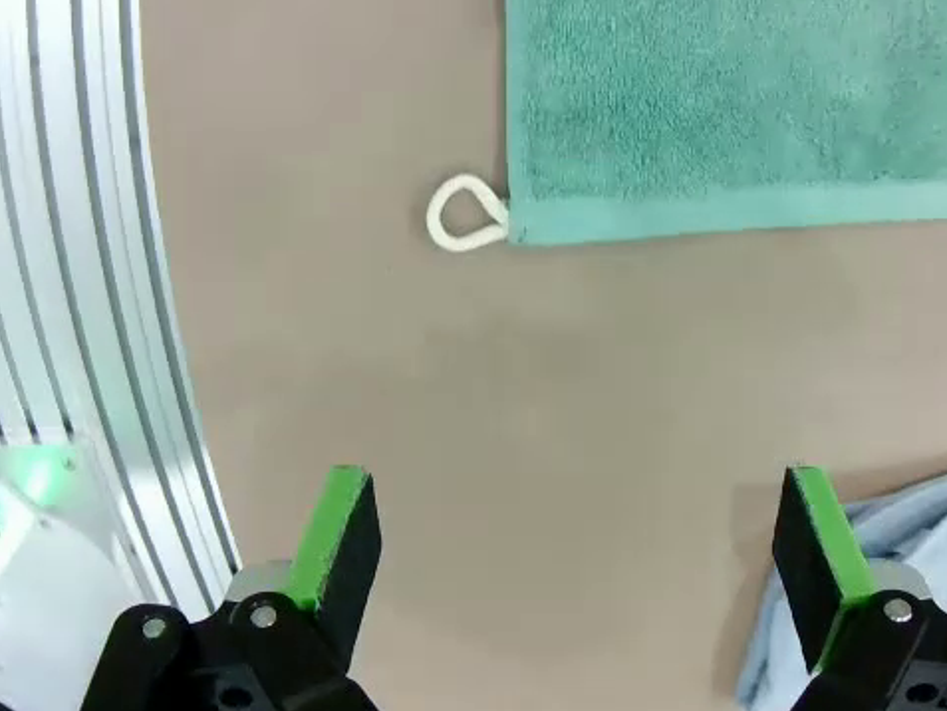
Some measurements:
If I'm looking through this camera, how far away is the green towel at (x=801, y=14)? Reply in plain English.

Approximately 258 millimetres.

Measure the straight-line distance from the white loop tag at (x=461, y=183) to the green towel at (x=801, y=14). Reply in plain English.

roughly 148 millimetres

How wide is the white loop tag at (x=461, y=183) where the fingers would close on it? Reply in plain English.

Best guess: 27 millimetres.

